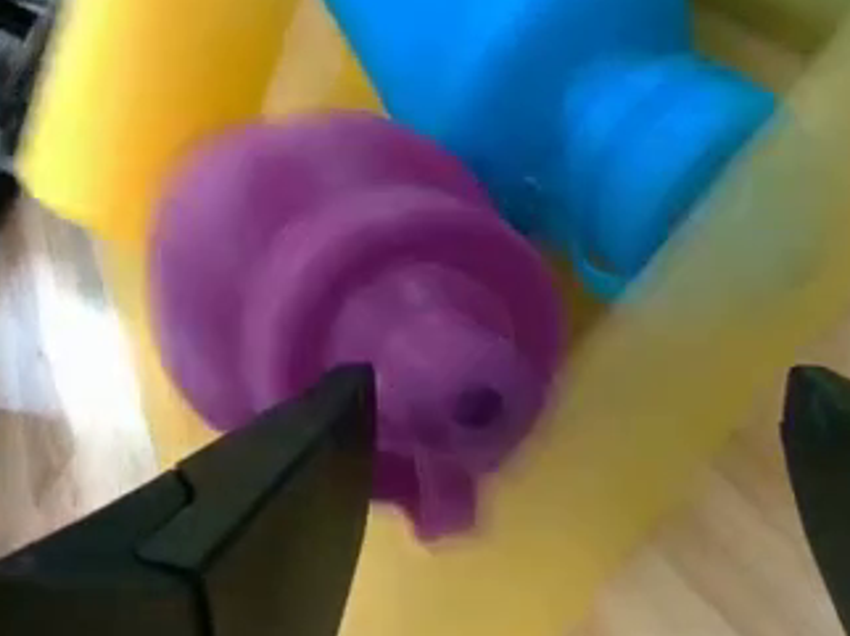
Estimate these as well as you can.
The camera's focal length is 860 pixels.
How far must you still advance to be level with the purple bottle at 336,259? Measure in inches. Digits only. 0.8
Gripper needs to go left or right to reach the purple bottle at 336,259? left
